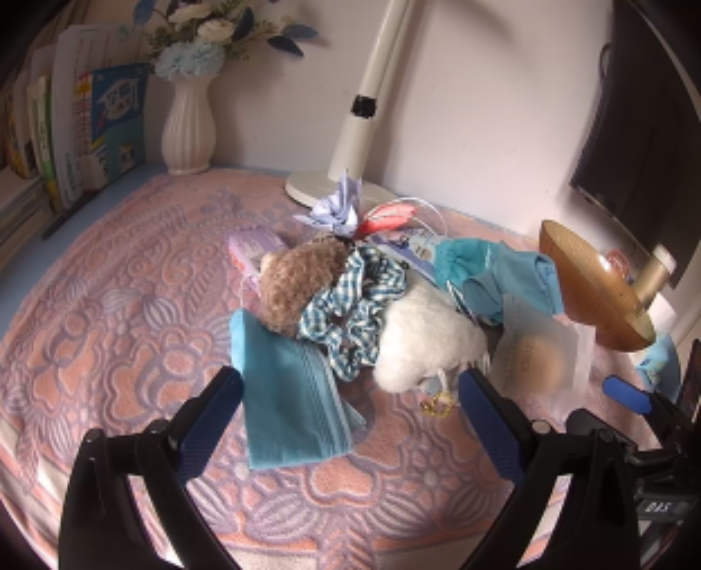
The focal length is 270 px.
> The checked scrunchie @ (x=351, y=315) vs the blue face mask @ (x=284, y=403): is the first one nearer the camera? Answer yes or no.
no
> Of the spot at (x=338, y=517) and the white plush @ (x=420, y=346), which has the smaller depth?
the spot at (x=338, y=517)
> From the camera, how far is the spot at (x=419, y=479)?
0.117 m
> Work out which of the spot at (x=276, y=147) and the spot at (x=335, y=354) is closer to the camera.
the spot at (x=335, y=354)
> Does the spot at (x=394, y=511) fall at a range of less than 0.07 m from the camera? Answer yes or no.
no
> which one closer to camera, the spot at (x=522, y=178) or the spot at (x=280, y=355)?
the spot at (x=280, y=355)
